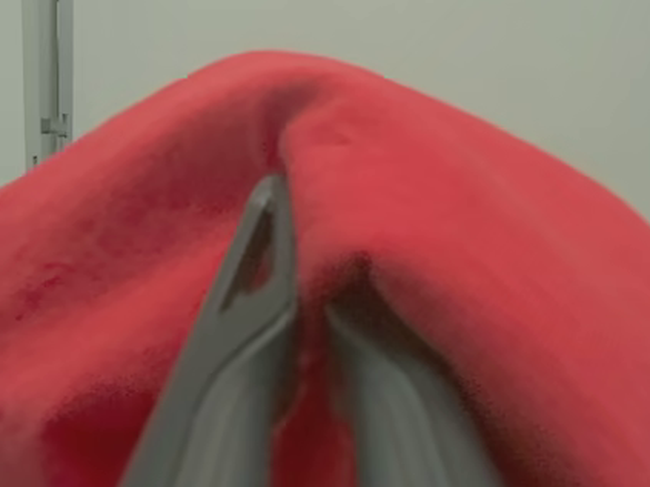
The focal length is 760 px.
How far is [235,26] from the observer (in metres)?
0.907

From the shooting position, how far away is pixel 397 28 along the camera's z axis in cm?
83.2

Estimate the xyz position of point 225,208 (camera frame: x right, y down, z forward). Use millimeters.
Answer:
(-17, -6, 126)

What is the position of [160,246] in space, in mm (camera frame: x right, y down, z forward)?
(-29, 1, 132)

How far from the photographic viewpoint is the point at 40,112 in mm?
974

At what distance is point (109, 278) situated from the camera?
0.136 m

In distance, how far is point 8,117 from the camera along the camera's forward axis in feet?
2.990

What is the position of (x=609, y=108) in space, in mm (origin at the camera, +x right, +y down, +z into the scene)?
(290, -138, 769)

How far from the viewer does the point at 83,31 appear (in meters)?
0.999

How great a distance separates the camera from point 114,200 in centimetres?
13.6

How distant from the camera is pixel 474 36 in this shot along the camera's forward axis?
0.802 m

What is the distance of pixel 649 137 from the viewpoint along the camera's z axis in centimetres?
76.2
